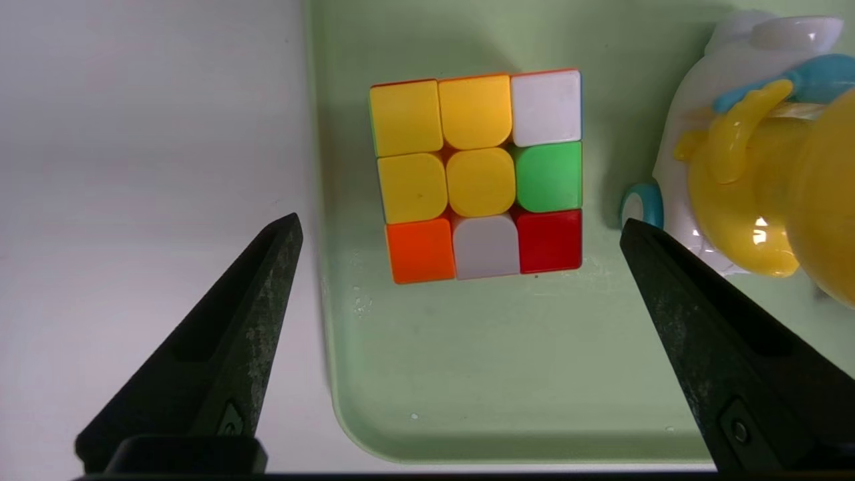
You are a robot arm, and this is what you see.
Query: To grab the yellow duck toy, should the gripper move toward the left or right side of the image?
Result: right
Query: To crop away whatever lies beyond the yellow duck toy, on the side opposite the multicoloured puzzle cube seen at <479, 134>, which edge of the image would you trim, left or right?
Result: right
